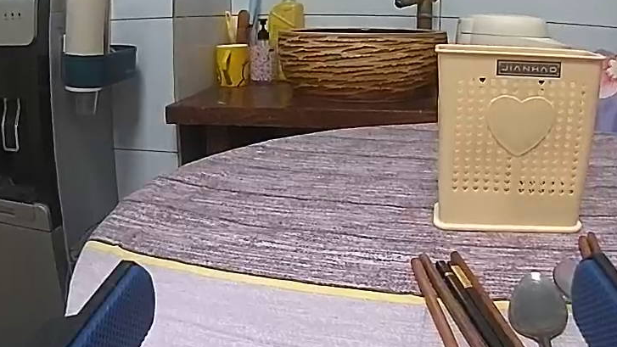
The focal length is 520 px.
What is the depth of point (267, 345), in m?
0.275
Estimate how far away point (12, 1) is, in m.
0.774
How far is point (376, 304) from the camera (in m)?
0.325
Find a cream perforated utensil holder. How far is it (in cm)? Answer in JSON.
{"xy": [514, 110], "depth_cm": 41.0}
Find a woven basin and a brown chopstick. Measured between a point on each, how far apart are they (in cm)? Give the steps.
Woven basin: pixel (368, 64), depth ≈ 102.3 cm
Brown chopstick: pixel (420, 275), depth ≈ 35.2 cm
Offset across the image ≈ 20.9 cm
Depth offset = 102.3 - 35.2 = 67.1 cm
Total distance = √(offset across the image² + depth offset²) = √(20.9² + 67.1²) = 70.3 cm
